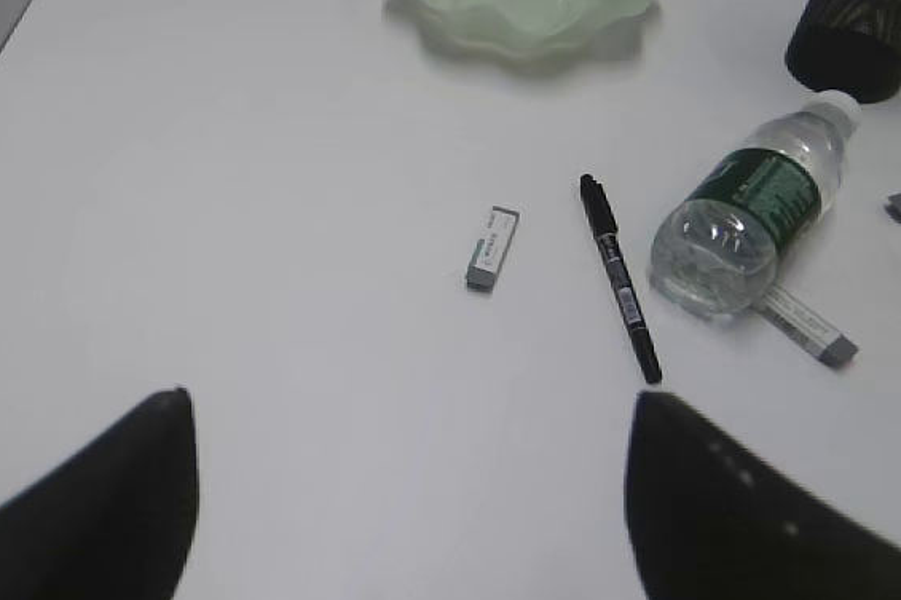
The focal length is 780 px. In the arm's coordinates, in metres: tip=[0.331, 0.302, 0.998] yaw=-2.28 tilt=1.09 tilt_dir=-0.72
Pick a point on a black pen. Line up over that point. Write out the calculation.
Black pen: pixel (598, 209)
Spot straight below the gripper: below the picture
Error right in the picture ≈ 0.120 m
Error up in the picture ≈ 0.257 m
Picture right, in the arm's axes = (cos(yaw), sin(yaw)) = (cos(-2.28), sin(-2.28)) = (-0.651, -0.759)
Picture up, in the arm's axes = (-sin(yaw), cos(yaw)) = (0.759, -0.651)
Move = error right × picture right + error up × picture up = 0.120 × (-0.651, -0.759) + 0.257 × (0.759, -0.651) = (0.117, -0.258) m
New position = tip + move = (0.331, 0.302) + (0.117, -0.258) = (0.448, 0.044) m
Length of the move = √(0.117² + (-0.258)²) = 0.283 m
Already lined up (within 0.02 m)? 0.283 ≥ 0.02, so no
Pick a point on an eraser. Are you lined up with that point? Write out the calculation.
Eraser: pixel (498, 232)
Spot straight below the gripper: below the picture
Error right in the picture ≈ 0.061 m
Error up in the picture ≈ 0.241 m
Picture right, in the arm's axes = (cos(yaw), sin(yaw)) = (cos(-2.28), sin(-2.28)) = (-0.651, -0.759)
Picture up, in the arm's axes = (-sin(yaw), cos(yaw)) = (0.759, -0.651)
Move = error right × picture right + error up × picture up = 0.061 × (-0.651, -0.759) + 0.241 × (0.759, -0.651) = (0.143, -0.203) m
New position = tip + move = (0.331, 0.302) + (0.143, -0.203) = (0.474, 0.099) m
Length of the move = √(0.143² + (-0.203)²) = 0.248 m
Lined up (within 0.02 m)? 0.248 ≥ 0.02, so no
